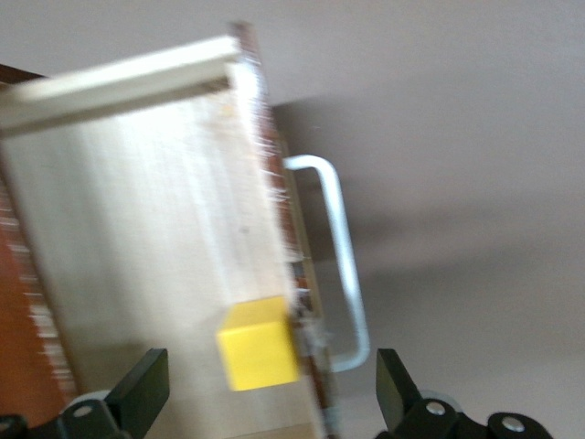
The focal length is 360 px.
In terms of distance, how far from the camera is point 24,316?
0.683 feet

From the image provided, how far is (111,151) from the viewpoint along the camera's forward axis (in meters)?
0.262

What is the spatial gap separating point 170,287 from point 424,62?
0.327 metres

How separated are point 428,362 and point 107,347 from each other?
350mm

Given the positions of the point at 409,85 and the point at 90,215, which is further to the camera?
the point at 409,85

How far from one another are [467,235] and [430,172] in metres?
0.083

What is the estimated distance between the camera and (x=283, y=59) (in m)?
0.366

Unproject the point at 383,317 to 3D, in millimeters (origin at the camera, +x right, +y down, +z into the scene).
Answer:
(104, 112, 418)

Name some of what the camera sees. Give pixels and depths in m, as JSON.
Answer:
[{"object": "open drawer", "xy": [156, 229], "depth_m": 0.282}]

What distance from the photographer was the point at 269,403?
1.045ft

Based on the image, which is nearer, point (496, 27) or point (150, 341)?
point (150, 341)

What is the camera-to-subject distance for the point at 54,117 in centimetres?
24.5

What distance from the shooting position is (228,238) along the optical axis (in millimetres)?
288

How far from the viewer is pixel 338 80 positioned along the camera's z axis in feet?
1.206

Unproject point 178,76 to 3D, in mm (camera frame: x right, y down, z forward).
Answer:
(-75, -95, 227)

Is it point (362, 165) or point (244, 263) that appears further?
point (362, 165)

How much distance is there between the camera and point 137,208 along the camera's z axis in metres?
0.276

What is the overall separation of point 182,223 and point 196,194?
0.088 ft
